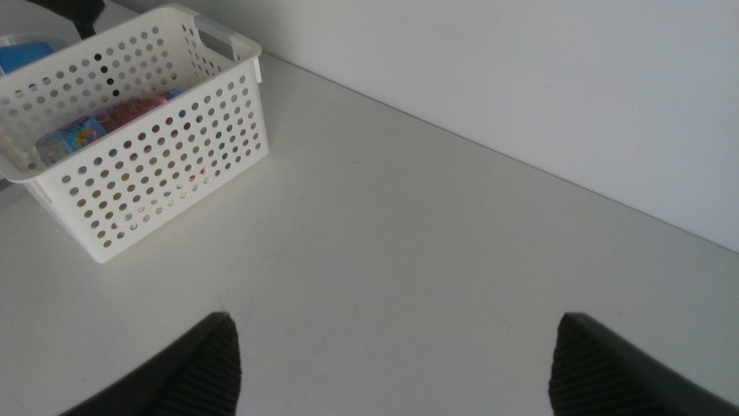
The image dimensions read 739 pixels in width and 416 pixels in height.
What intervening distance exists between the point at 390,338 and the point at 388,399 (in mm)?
59

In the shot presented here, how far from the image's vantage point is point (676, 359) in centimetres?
46.4

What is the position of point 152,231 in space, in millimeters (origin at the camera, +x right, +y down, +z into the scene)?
(-248, 28, 601)

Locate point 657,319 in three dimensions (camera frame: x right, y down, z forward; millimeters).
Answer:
(270, 105, 492)

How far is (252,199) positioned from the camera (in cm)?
62.8

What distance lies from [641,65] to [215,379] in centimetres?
49.6

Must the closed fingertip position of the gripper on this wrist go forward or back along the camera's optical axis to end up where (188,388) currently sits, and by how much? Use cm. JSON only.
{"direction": "back", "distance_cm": 2.6}

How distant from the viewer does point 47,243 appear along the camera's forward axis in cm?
59.9

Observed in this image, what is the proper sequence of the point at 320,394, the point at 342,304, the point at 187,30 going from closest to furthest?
the point at 320,394 → the point at 342,304 → the point at 187,30

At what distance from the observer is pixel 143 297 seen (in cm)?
54.2

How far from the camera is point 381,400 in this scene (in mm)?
456

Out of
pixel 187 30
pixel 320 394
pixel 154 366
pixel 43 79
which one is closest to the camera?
pixel 154 366

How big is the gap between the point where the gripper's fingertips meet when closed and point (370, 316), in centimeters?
40.2

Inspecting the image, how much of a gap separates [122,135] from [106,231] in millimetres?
116

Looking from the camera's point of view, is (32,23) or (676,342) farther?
(32,23)

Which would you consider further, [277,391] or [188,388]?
[277,391]

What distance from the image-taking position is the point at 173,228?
1.983 feet

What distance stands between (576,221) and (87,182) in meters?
0.499

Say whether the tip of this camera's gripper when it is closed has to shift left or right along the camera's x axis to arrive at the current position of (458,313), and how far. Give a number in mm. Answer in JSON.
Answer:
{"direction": "right", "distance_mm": 81}

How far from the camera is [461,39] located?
58.7 cm

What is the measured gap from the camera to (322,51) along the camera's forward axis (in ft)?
2.478

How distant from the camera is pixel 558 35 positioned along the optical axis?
0.511 metres

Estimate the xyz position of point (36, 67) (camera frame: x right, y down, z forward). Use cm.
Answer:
(-35.8, -15.0, 56.4)

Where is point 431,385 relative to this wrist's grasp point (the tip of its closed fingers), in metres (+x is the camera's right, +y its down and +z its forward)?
(0.048, 0.126, 0.344)

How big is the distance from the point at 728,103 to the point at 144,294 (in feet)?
1.904

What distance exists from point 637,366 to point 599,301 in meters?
0.461

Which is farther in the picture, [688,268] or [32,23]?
[32,23]
